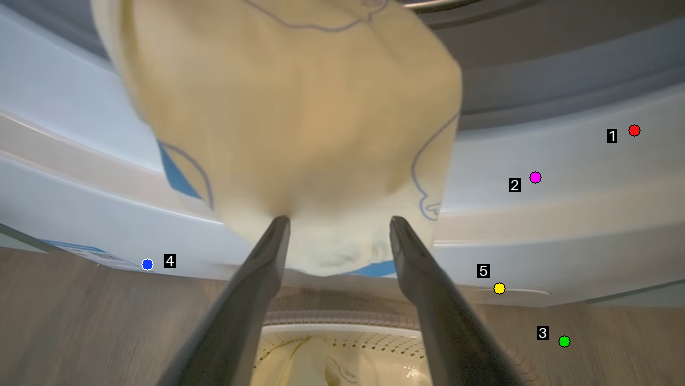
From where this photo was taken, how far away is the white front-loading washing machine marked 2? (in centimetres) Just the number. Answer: 12.8
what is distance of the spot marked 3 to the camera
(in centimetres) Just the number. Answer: 37.8
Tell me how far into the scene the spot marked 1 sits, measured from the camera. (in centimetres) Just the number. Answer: 9.8
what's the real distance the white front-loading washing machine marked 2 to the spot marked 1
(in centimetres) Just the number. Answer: 4.0
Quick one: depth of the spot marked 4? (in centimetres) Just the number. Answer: 29.6
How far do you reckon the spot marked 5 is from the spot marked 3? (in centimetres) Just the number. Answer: 25.3
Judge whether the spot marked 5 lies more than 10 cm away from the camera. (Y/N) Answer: Y
